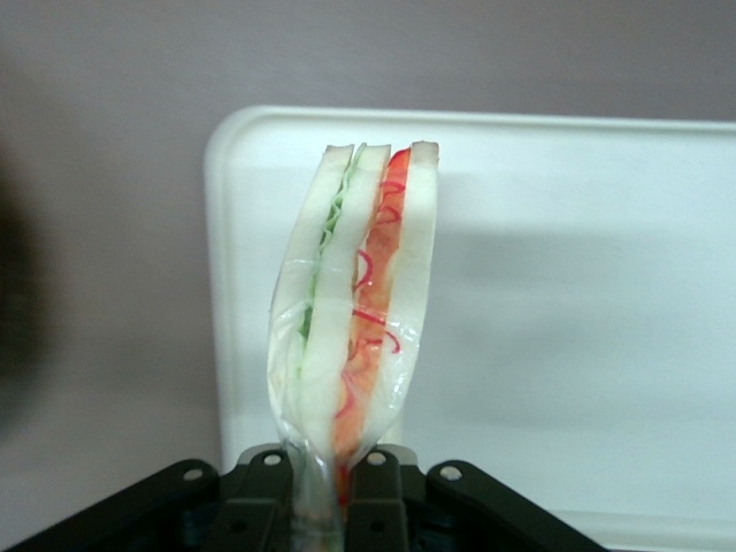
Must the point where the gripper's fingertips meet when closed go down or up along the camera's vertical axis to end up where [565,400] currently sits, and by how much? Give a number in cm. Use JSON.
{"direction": "down", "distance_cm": 2.2}

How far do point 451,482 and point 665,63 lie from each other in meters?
0.241

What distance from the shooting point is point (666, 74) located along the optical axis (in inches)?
9.04

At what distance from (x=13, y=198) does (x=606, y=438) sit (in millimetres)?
391

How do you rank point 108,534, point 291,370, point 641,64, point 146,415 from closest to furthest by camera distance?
point 108,534
point 291,370
point 641,64
point 146,415

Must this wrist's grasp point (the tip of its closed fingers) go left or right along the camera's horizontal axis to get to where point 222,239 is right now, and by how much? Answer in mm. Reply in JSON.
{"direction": "left", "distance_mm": 75}

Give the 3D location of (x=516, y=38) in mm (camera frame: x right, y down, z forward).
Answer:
(75, -125, 228)

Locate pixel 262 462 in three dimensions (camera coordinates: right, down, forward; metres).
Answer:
(-0.028, 0.047, 0.116)

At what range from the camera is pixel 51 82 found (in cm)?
24.3

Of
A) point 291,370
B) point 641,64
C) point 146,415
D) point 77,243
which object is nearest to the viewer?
point 291,370

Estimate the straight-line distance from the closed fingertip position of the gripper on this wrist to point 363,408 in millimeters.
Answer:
49

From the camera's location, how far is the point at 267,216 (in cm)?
25.6

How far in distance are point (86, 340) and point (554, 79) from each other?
0.315 meters

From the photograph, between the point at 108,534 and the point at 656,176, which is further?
the point at 656,176

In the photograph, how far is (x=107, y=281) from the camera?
10.65 inches

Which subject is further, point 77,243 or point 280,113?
point 77,243

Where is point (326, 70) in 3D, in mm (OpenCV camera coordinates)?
(-24, -112, 236)

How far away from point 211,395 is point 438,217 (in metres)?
0.183

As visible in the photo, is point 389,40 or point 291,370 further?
point 389,40

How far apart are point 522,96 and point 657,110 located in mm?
71

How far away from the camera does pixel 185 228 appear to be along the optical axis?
26.0 centimetres

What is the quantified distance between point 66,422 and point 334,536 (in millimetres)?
271

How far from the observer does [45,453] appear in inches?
11.97

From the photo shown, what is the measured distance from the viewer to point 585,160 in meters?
0.241

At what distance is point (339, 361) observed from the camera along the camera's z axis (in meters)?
0.123

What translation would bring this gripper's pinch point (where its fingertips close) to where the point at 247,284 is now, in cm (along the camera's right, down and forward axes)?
(-6.2, -5.1, 10.3)

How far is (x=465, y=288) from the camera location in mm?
261
